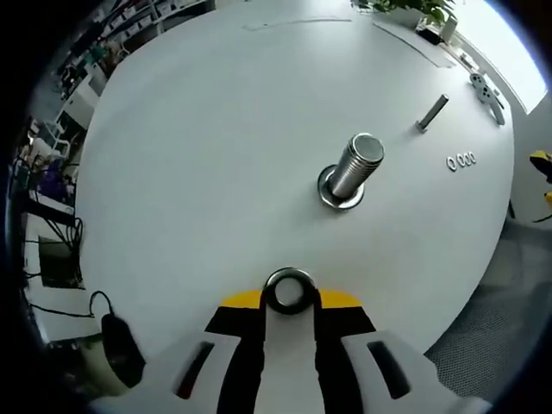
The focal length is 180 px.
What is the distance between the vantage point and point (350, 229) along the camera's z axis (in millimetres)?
137

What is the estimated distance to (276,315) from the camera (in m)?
0.121

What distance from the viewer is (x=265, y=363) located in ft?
0.360

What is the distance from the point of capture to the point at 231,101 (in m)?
0.174

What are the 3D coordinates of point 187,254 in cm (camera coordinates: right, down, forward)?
(-8.3, 3.8, 13.3)

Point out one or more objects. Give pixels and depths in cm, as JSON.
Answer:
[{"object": "steel washer", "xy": [289, 291], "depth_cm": 12.4}, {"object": "thick threaded stud", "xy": [352, 169], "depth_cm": 9.0}, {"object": "white table", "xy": [207, 147], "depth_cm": 15.8}]

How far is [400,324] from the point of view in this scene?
0.114m

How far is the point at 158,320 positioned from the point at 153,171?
153 millimetres

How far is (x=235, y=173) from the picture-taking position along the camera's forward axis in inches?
5.90

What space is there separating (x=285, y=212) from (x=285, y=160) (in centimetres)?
4.5

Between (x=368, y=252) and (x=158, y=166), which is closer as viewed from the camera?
(x=368, y=252)

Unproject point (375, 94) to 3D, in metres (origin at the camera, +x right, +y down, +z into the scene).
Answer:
(0.111, -0.145, 0.176)

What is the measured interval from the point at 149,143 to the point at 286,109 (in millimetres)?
168

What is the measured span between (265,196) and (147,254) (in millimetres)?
127

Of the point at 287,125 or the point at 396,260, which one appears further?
the point at 287,125

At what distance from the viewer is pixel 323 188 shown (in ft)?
0.431

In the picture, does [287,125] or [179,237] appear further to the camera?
[287,125]

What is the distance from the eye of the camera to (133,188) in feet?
0.492
